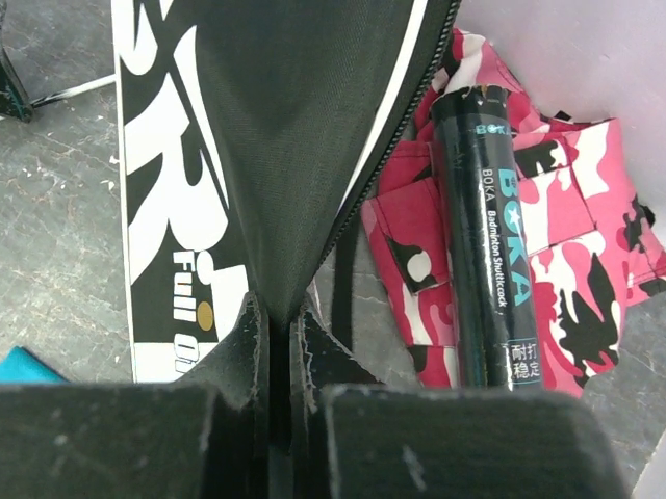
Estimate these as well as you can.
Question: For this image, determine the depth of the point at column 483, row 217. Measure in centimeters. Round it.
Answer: Close to 39 centimeters.

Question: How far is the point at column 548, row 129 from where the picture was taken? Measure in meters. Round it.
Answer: Approximately 0.52 meters.

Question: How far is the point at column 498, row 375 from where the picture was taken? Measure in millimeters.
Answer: About 375 millimeters from the camera.

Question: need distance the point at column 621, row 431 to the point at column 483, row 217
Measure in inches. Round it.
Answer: Straight line: 12 inches.

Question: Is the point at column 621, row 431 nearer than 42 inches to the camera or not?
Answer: yep

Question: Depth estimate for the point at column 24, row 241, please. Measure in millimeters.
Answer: Around 370 millimeters.

